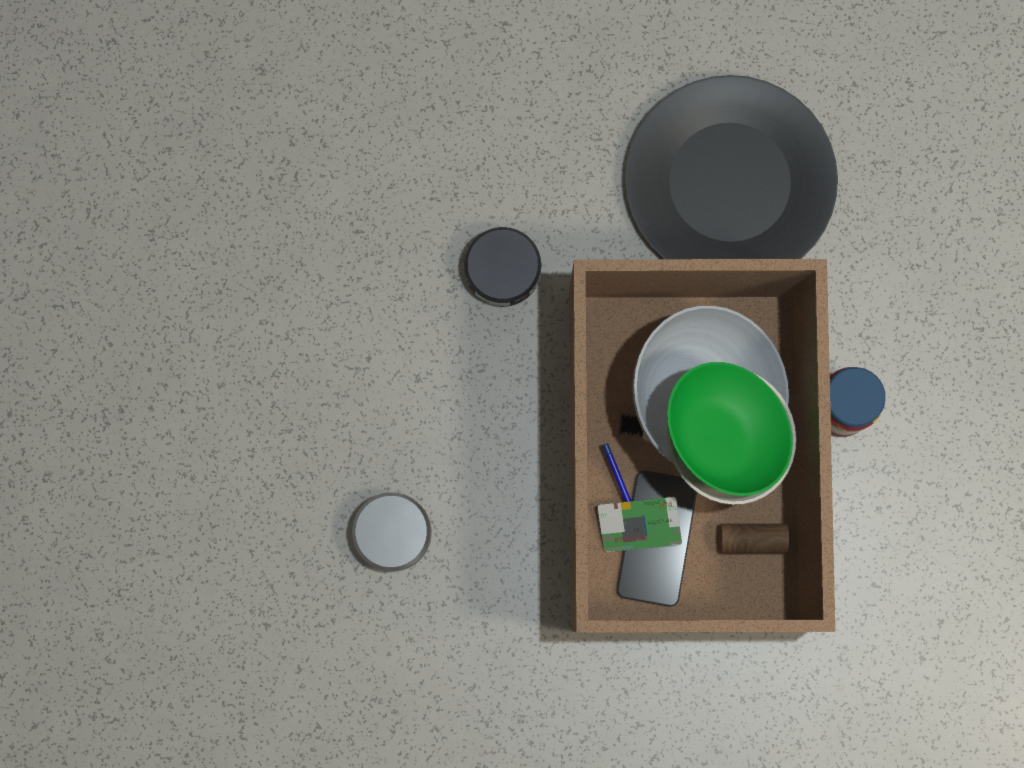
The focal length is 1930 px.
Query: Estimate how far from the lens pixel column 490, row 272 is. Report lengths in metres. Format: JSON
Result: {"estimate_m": 2.12}
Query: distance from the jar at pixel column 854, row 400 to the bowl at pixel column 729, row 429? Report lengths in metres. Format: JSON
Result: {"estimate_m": 0.14}
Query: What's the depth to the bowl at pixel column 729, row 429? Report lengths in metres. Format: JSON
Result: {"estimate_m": 2.01}
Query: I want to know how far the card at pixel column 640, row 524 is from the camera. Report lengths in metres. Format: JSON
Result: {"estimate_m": 2.10}
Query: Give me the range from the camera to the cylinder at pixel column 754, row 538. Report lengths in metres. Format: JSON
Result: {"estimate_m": 2.08}
